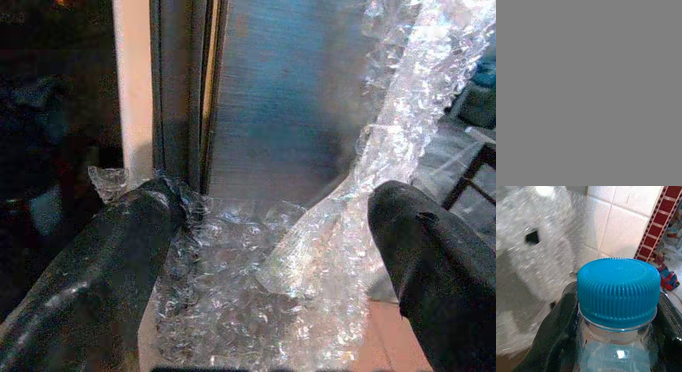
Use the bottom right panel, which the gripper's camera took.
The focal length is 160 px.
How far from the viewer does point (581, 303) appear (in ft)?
0.209

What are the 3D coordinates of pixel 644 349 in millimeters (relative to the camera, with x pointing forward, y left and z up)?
(65, -23, -29)

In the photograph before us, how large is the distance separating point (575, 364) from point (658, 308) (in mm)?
43

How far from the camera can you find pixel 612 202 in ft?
1.945

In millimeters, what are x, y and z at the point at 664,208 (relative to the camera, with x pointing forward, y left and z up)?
(506, -249, 233)

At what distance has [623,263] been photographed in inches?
2.80

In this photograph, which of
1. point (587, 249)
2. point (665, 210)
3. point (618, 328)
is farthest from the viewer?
point (587, 249)

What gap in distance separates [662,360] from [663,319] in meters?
0.017

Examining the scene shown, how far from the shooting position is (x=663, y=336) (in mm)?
62

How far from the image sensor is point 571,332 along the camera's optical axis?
0.062m

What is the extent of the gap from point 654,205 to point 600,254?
302 mm

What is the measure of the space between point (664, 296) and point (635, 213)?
0.568 m

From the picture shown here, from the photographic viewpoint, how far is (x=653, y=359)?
6.6cm

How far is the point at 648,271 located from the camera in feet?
0.212

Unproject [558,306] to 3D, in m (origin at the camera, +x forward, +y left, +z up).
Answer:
(0.071, 0.013, -0.012)

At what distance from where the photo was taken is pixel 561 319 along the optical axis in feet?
0.211

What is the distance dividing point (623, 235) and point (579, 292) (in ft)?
2.009

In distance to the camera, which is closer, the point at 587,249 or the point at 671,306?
the point at 671,306

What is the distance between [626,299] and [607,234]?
647mm

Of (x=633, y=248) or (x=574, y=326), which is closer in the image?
(x=574, y=326)

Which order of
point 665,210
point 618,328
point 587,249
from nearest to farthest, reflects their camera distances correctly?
1. point 618,328
2. point 665,210
3. point 587,249

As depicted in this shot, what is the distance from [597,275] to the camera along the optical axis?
0.206 ft
